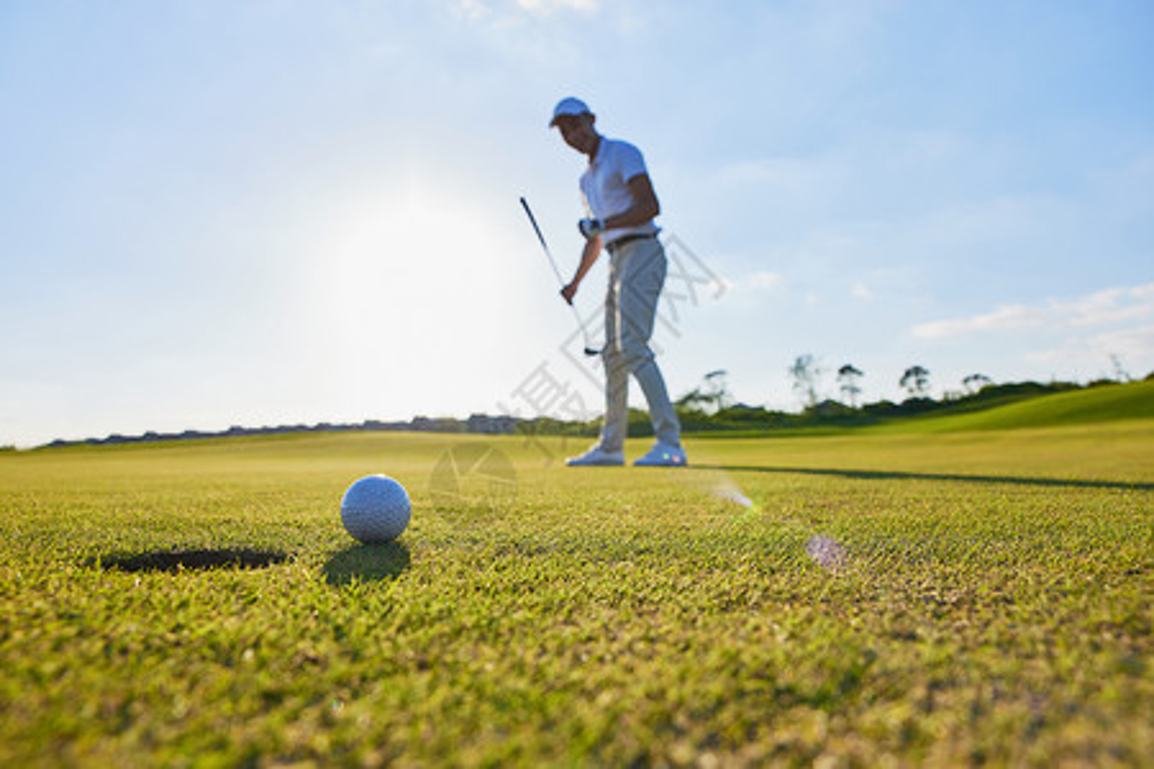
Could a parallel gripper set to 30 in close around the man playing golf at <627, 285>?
yes
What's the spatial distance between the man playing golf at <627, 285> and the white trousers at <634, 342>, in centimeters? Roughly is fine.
They're about 27 cm apart.
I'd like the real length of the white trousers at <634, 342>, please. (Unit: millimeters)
Roughly 970 mm at its longest.
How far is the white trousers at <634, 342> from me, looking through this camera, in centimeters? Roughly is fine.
Its depth is about 353 cm.
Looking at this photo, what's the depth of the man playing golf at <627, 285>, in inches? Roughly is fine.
About 139 in from the camera.
